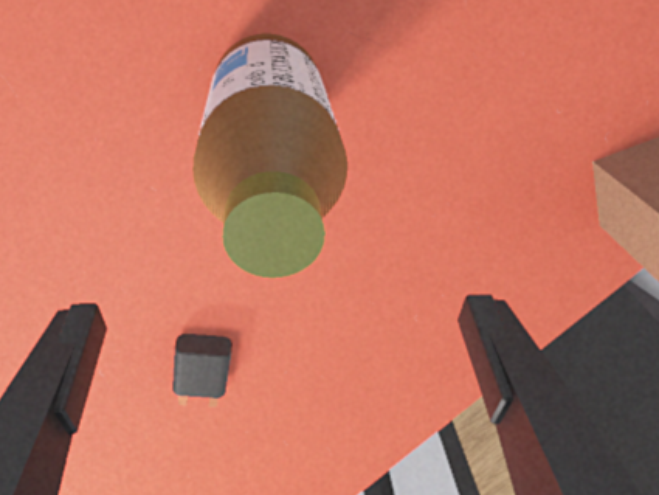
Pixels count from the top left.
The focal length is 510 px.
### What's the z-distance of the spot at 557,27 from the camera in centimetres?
Its depth is about 25.9 centimeters.

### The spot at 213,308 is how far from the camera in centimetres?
Roughly 33.8 centimeters from the viewpoint.

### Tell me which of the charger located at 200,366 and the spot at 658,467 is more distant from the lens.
The spot at 658,467 is deeper.

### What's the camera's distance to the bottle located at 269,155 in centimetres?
Around 15.5 centimeters.

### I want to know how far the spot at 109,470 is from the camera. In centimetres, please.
I'd estimate 42.7 centimeters.

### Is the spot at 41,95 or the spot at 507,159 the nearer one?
It's the spot at 41,95.

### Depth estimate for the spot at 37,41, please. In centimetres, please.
Approximately 22.9 centimeters.

